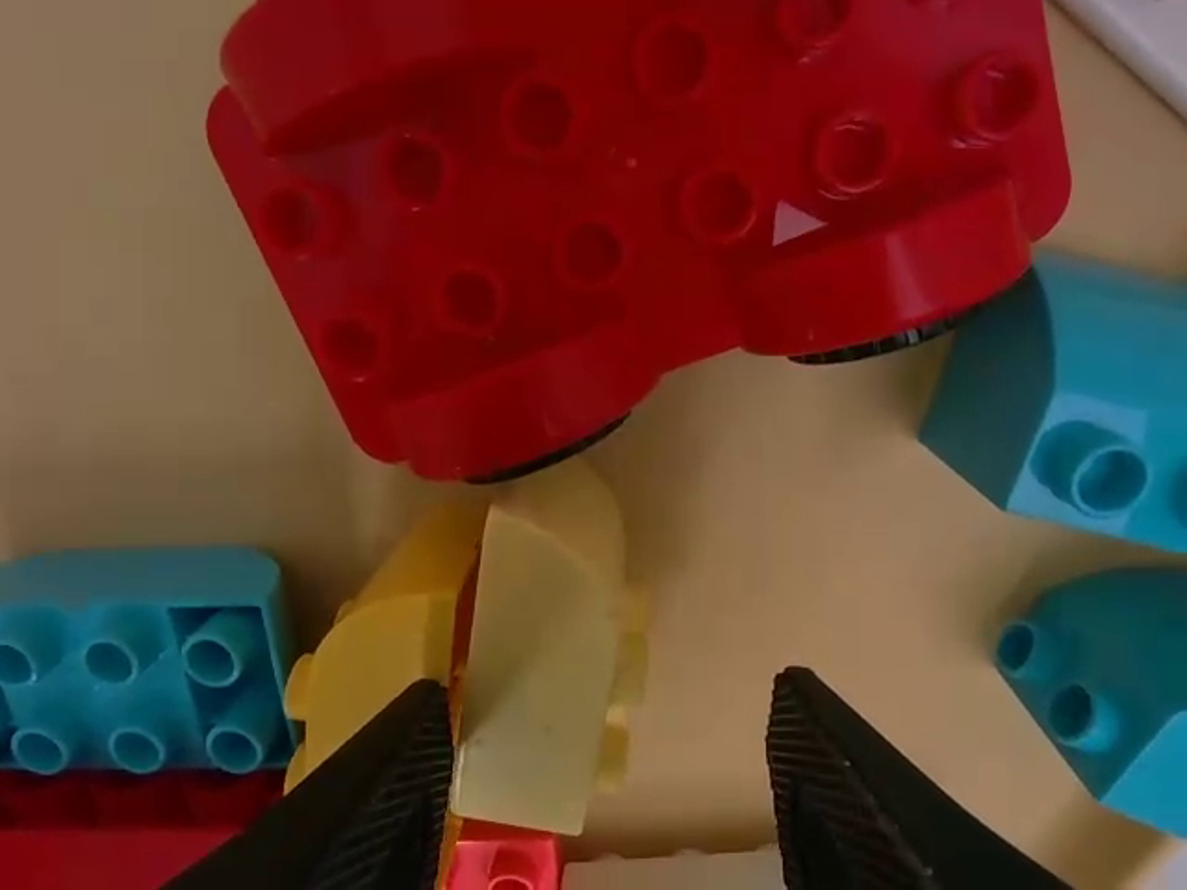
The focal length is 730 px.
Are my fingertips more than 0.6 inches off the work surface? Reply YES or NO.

YES.

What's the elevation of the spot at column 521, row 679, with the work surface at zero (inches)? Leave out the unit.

1.3

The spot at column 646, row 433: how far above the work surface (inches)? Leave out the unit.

0.0

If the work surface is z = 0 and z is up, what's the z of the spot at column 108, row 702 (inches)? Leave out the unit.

0.9

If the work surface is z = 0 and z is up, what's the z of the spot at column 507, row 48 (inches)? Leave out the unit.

1.1

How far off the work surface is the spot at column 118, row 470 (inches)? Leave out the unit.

0.0

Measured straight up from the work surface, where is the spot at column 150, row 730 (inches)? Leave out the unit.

0.9

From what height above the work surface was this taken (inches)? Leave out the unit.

4.5

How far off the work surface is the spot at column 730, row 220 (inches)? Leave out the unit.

1.0

